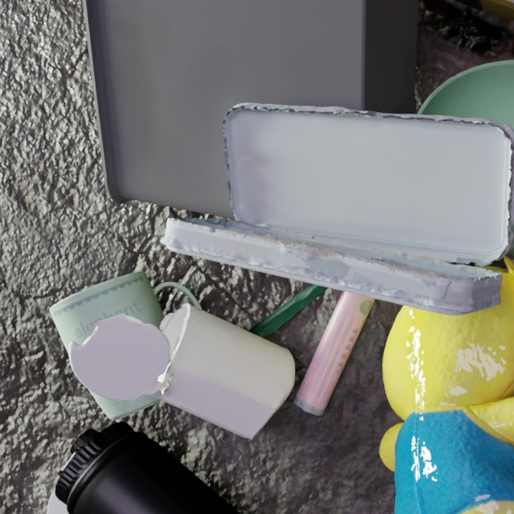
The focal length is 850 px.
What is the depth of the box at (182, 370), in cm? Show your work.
Edge pixels: (71, 345), (281, 406)
True span: about 16.3 cm
Apparent span = sqrt((281 - 71)^2 + (406 - 345)^2) = 219 px
Distance from the camera = focal length * true span / apparent span = 850 * 16.3 / 219 = 63.3 cm
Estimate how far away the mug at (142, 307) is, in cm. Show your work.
Edge pixels: (65, 349), (191, 292)
True span: about 11.3 cm
Apparent span = sqrt((191 - 65)^2 + (349 - 292)^2) = 138 px
Distance from the camera = focal length * true span / apparent span = 850 * 11.3 / 138 = 69.6 cm
